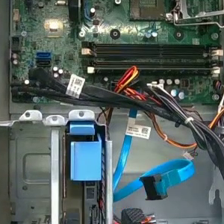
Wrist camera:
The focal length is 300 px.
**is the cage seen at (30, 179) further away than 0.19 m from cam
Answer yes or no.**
Yes.

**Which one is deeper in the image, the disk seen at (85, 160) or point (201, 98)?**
Point (201, 98) is deeper.

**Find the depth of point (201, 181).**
Looks like 0.374 m.

